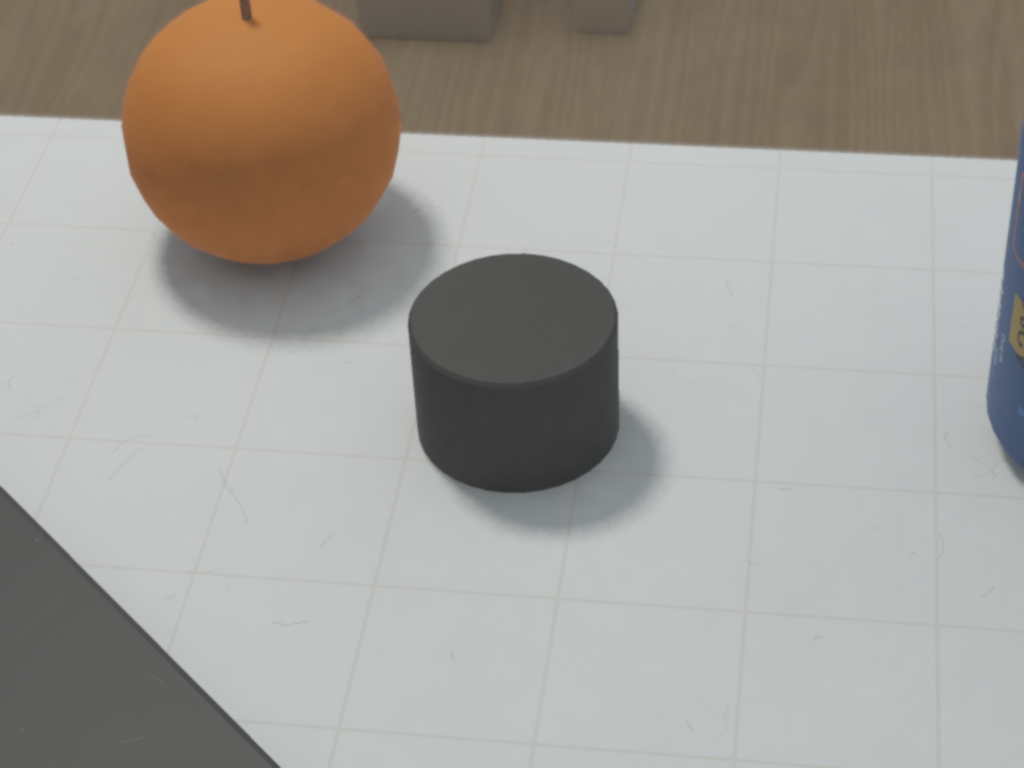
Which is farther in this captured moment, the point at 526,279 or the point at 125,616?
the point at 526,279

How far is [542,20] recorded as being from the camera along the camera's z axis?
6.799 ft

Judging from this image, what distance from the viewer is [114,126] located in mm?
591

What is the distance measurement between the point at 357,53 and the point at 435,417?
97 millimetres

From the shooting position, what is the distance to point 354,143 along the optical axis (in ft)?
1.678

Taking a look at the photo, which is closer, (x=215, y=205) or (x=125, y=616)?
(x=125, y=616)

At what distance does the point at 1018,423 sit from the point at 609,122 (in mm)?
1496

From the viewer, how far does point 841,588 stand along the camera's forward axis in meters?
0.455

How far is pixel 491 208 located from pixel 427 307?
8.4cm

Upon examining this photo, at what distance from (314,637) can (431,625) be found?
0.024 metres

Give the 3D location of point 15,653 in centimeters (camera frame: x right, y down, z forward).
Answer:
(-9.7, 5.3, 43.4)

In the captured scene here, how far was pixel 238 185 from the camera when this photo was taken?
0.505 meters

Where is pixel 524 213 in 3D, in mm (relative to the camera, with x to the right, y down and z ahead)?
(3, -43, 555)

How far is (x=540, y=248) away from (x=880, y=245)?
0.272 ft

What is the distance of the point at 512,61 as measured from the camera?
2.022 metres

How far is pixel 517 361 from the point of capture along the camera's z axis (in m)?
0.464

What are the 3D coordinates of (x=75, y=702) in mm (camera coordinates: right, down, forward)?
(-84, 61, 424)

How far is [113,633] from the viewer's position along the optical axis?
437 millimetres

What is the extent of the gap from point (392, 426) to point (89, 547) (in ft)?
0.238

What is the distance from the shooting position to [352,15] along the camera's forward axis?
2.093 m
